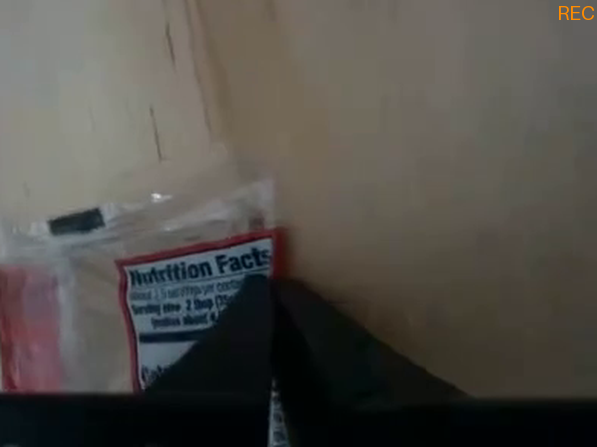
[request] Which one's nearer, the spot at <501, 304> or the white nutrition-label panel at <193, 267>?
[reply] That would be the spot at <501, 304>.
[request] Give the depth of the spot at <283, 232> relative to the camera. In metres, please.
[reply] Estimated at 0.100 m.
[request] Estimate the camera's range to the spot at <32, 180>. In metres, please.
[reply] Its depth is about 0.135 m.
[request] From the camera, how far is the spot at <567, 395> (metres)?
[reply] Maybe 0.081 m.
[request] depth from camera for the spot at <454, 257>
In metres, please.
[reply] Depth: 0.086 m.
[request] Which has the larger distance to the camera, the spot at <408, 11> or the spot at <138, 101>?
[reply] Probably the spot at <138, 101>.
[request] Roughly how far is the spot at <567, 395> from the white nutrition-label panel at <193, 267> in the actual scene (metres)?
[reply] I'd say 0.075 m.
